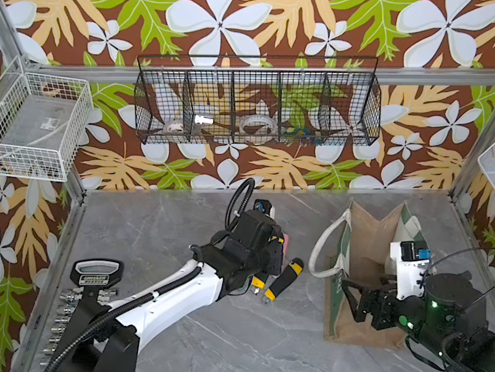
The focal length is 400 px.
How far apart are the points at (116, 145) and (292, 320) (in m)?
0.68
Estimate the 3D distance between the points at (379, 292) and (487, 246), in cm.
68.9
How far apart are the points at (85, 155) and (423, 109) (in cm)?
94.4
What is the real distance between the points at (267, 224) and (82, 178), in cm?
79.1
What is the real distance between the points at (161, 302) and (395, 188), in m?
0.94
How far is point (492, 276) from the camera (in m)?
1.10
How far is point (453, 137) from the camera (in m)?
1.12
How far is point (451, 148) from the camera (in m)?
1.14
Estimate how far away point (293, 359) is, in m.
0.90
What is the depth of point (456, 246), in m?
1.12
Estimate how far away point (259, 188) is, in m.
1.26
